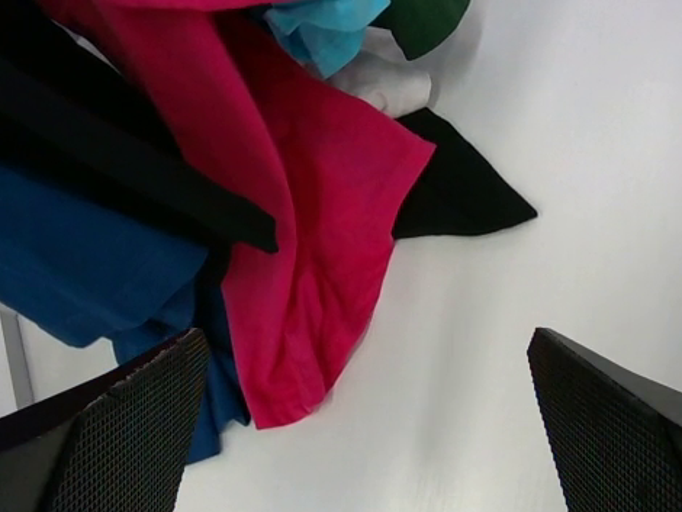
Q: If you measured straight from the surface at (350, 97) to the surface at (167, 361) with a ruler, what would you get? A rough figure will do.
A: 36 cm
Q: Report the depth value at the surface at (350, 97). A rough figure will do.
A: 45 cm
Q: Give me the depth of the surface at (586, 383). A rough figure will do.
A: 11 cm
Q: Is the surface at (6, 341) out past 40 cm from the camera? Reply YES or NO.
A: YES
